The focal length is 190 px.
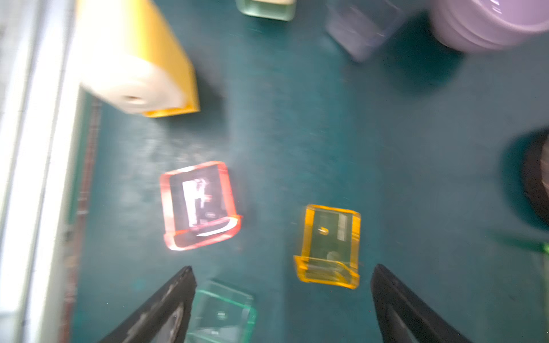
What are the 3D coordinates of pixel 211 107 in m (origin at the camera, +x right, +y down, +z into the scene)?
(-0.073, -0.060, 0.206)

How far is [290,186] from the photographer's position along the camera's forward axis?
0.664 ft

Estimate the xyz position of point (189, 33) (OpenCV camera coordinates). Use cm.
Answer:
(-10.1, -14.0, 21.5)

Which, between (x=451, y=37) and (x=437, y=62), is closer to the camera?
(x=451, y=37)

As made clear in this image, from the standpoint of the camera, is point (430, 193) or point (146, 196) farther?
point (430, 193)

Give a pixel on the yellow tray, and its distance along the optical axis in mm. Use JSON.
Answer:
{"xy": [329, 246], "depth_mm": 197}

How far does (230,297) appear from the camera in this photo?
0.183m

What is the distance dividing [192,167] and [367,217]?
0.189 meters

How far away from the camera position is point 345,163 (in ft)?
0.692

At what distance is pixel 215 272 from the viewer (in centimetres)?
18.5

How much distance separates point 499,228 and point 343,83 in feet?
0.767

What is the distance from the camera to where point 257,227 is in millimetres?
194

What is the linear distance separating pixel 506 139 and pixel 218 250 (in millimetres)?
355

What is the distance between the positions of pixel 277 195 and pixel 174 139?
0.120 meters

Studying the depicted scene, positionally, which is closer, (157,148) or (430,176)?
(157,148)

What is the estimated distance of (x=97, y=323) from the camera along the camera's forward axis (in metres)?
0.171

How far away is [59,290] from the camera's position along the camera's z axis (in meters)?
0.173

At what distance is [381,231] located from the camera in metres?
0.204

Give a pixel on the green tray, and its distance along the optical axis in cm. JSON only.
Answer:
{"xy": [222, 311], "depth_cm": 18.1}
